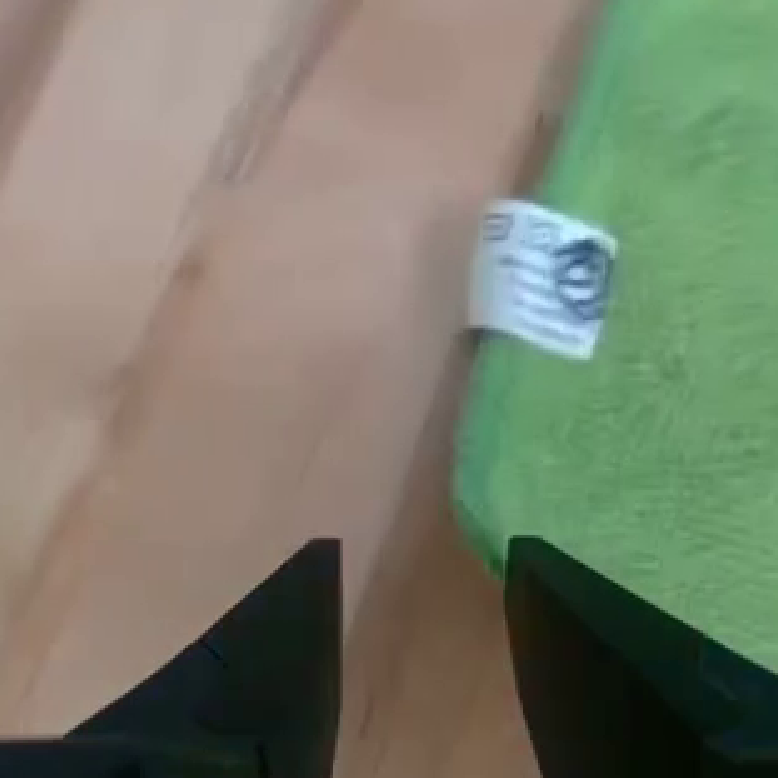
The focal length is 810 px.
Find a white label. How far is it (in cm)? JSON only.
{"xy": [546, 276], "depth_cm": 12.5}
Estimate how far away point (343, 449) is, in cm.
12.5
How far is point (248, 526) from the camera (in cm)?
12.5
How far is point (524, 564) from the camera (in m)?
0.096
